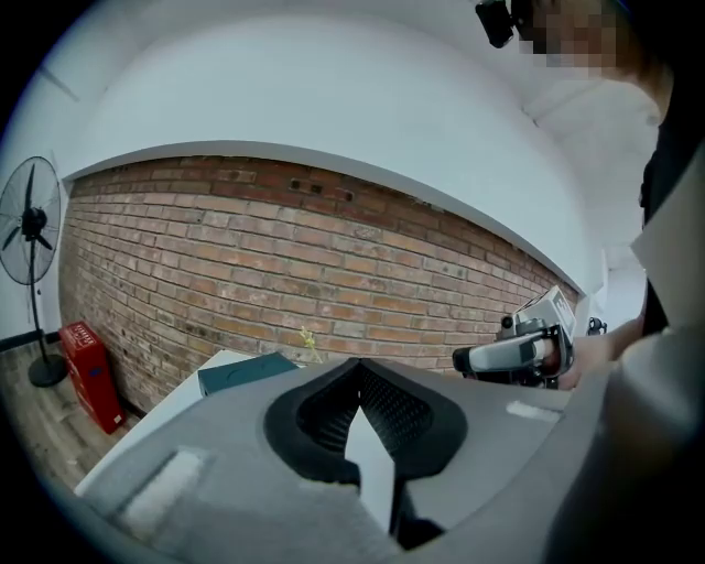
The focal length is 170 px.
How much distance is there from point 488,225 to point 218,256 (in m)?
1.07

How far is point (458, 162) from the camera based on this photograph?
476 millimetres

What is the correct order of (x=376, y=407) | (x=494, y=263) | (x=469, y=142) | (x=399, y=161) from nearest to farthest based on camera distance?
(x=376, y=407) < (x=399, y=161) < (x=469, y=142) < (x=494, y=263)

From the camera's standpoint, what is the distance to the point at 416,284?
2.037 feet

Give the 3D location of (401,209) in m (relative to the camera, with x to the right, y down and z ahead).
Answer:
(0.177, -0.270, 0.598)

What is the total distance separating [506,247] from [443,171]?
2.050ft

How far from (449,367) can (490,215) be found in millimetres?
692

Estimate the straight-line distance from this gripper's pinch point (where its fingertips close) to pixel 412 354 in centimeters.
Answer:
62.0

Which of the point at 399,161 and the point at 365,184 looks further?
the point at 365,184

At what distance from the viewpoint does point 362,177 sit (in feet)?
1.67

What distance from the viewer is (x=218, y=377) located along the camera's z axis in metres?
0.28

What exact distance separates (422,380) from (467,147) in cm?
82.1

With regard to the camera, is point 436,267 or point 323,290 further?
point 436,267

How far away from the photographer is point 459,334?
67.6cm

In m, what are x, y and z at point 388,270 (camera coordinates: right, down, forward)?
(0.120, -0.035, 0.596)

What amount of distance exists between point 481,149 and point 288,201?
0.82m

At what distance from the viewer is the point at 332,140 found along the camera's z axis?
0.40 m

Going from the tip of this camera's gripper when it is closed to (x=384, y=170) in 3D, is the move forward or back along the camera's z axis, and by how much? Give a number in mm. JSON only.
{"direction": "forward", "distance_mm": 329}

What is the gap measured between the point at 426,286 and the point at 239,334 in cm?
72.1

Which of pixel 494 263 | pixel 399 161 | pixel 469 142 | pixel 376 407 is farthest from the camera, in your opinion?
pixel 494 263

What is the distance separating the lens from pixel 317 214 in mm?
540

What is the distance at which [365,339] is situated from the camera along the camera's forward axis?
587mm

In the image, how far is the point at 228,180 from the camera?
469mm

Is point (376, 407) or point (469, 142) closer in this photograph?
point (376, 407)

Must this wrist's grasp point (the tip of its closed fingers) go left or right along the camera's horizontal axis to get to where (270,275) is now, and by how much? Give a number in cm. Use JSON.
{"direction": "left", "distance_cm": 29.0}

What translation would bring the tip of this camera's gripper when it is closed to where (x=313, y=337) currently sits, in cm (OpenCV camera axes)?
(-15.4, 14.8, 44.1)

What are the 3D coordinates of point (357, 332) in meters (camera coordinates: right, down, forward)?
(0.007, 0.188, 0.580)
